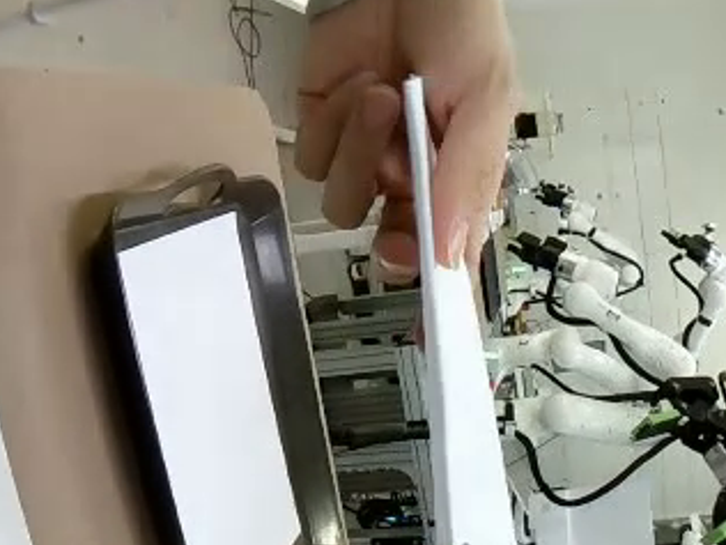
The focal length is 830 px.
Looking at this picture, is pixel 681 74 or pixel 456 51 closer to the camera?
pixel 456 51

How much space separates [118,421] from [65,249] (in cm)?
11.2

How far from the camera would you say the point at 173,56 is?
2528 millimetres

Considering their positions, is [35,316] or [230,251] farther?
[230,251]

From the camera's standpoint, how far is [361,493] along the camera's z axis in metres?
2.45

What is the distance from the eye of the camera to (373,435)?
2.54m

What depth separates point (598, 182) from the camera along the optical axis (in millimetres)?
4876

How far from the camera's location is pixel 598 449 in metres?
2.25

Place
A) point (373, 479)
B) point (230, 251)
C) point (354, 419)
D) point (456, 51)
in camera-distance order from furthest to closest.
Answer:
1. point (354, 419)
2. point (373, 479)
3. point (230, 251)
4. point (456, 51)

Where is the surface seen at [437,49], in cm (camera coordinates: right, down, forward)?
(2.4, -7.5, 27.1)

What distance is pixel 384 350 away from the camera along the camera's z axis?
2.15 meters

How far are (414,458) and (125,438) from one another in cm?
176.7

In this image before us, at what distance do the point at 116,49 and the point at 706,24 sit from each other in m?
3.77

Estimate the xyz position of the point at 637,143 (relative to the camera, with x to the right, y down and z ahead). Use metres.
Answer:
(1.640, -0.800, 4.790)

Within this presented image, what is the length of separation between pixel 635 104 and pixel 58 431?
481.8cm

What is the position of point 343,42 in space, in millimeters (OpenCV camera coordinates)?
(-8, -82, 290)

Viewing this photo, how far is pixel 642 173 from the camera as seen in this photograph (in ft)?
15.78

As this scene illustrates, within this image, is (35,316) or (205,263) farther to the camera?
(205,263)

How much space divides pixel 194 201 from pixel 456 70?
393 millimetres

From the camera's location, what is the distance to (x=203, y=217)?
0.63 m

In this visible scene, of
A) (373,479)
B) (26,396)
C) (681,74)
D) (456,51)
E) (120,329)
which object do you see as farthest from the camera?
(681,74)

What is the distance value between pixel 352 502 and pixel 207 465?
1941 mm

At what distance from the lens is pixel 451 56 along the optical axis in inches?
10.63
